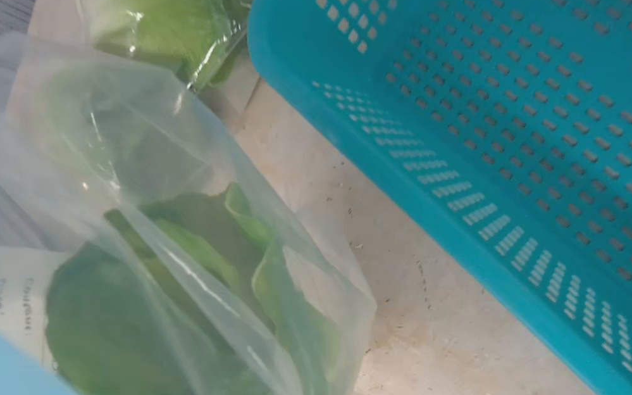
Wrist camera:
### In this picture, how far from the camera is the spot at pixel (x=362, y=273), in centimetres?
Around 33.6 cm

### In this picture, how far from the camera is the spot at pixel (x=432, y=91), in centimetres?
Around 32.3 cm

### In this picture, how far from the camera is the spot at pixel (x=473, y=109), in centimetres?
Around 31.0 cm

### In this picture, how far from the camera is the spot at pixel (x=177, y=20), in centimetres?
Around 32.8 cm

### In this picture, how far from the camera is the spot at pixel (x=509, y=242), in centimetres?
Around 23.8 cm

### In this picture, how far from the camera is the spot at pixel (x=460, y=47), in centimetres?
Around 31.5 cm

